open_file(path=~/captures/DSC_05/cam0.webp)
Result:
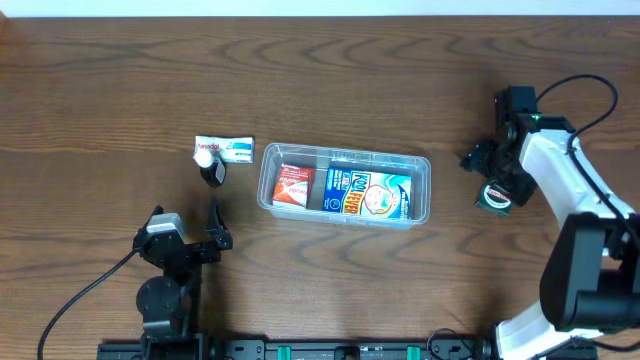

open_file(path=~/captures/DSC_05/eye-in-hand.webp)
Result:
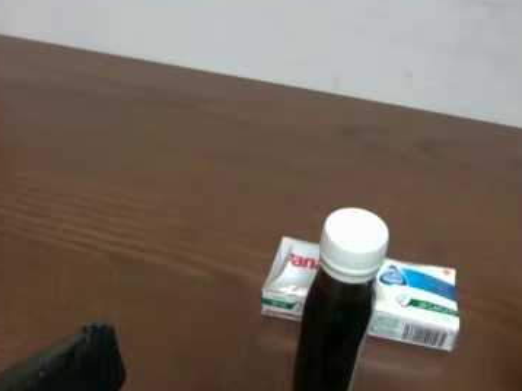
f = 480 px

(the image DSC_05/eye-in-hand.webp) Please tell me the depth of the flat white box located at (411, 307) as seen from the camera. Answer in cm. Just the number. 28.4
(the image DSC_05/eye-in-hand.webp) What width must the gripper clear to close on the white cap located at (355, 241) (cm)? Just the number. 2.9
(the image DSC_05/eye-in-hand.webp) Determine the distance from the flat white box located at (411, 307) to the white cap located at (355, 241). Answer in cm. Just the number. 10.0
